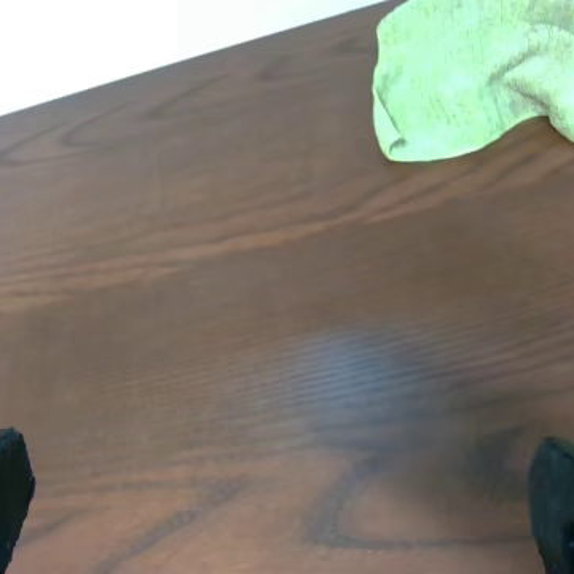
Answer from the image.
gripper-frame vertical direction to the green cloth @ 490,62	Up.
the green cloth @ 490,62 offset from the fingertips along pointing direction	0.379 m.
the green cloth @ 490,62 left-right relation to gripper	Right.
